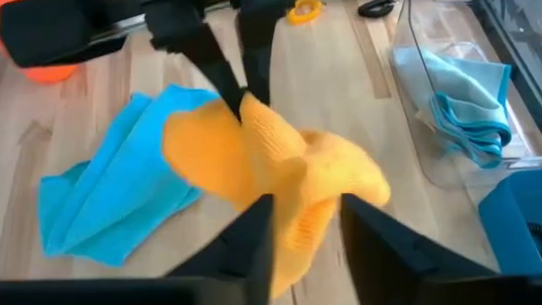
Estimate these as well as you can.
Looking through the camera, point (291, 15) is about 502 millimeters away.
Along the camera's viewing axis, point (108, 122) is 420 millimeters out.
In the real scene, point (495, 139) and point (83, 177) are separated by 421 millimeters, point to point.
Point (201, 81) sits 452 millimeters from the camera.
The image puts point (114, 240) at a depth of 333 millimeters.
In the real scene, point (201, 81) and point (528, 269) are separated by 424 millimeters, point to point.
